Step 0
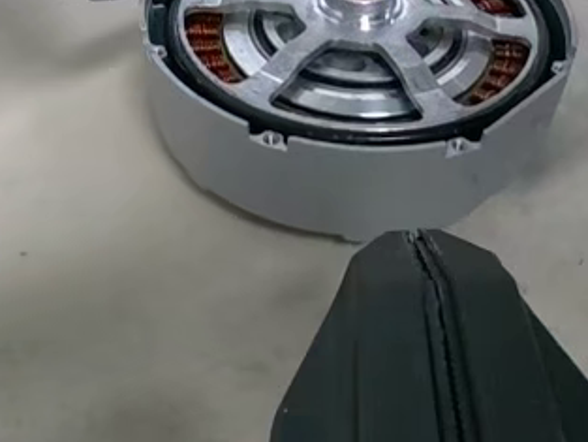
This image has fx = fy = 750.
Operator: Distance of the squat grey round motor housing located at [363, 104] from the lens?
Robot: ~14.5 cm
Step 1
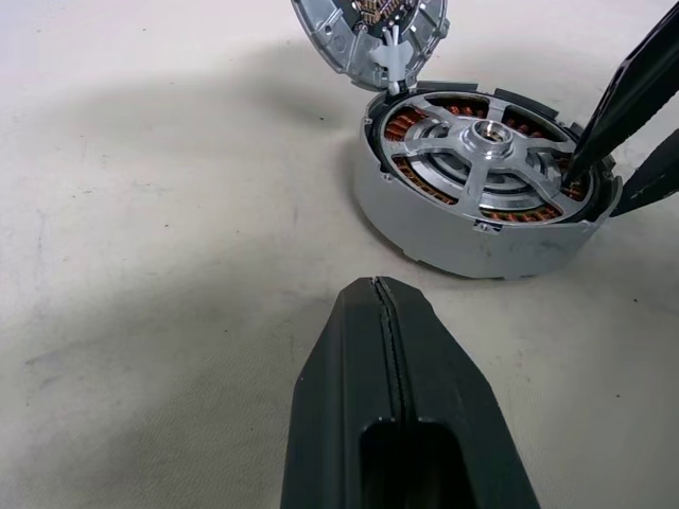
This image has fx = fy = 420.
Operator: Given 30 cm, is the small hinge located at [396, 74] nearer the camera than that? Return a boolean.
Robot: True
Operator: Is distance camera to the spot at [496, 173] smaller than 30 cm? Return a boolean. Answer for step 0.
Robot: True
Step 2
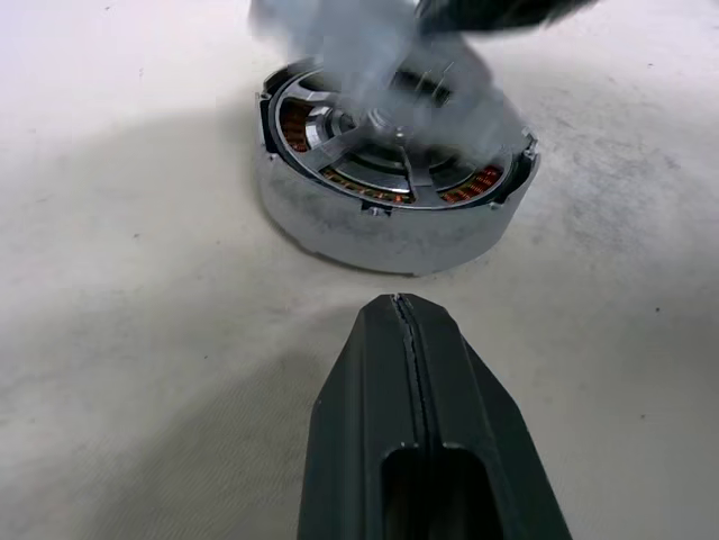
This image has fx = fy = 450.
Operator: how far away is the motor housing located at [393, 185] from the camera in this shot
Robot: ~13.1 cm
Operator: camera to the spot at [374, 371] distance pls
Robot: ~6.7 cm
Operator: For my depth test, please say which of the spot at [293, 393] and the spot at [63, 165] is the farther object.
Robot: The spot at [63, 165]
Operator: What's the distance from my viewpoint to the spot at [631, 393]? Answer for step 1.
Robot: ~11.9 cm
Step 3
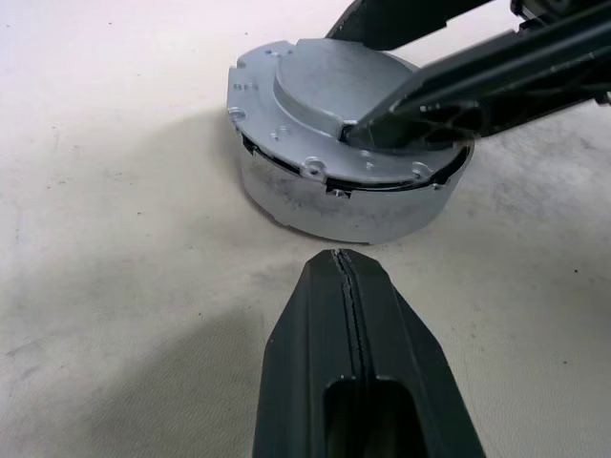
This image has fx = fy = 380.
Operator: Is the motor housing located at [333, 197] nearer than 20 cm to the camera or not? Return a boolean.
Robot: True
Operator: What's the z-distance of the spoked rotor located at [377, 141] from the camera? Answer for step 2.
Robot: ~14.3 cm
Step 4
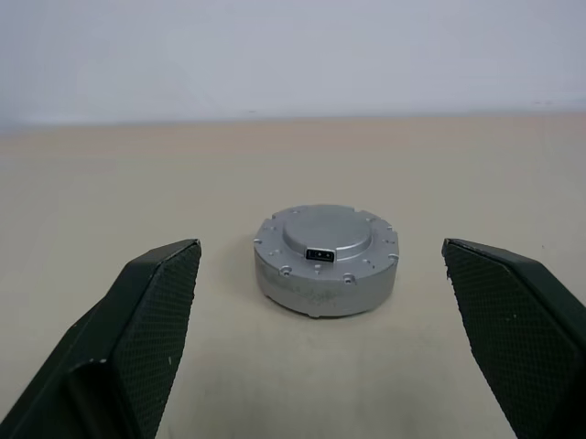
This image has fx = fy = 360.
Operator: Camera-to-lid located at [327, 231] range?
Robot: ~22.0 cm
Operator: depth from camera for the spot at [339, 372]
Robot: ~17.5 cm
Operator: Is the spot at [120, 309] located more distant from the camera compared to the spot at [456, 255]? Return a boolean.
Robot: False
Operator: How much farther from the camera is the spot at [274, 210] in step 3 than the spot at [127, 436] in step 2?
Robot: 3.9 cm
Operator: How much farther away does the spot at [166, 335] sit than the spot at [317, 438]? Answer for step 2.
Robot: ~5.0 cm
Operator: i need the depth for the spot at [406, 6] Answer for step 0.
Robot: ~16.4 cm
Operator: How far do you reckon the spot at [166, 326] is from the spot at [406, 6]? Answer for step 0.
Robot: ~8.7 cm
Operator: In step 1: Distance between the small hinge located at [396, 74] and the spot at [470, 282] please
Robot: ~8.5 cm
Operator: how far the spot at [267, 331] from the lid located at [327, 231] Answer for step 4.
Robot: ~6.8 cm
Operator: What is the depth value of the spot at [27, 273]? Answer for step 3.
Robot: ~11.9 cm
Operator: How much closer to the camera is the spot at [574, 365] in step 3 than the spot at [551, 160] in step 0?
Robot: 5.3 cm
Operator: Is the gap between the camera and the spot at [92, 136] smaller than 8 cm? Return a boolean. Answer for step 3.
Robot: False
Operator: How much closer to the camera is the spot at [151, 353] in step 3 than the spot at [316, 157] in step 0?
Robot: 2.5 cm
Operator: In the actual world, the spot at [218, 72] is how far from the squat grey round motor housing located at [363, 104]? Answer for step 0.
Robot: ~3.1 cm
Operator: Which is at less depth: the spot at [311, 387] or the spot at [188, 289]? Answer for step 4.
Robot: The spot at [188, 289]
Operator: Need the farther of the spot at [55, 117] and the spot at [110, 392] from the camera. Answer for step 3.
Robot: The spot at [55, 117]
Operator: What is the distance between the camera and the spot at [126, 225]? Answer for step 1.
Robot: ~14.4 cm
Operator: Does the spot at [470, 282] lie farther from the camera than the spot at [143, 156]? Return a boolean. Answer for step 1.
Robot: False
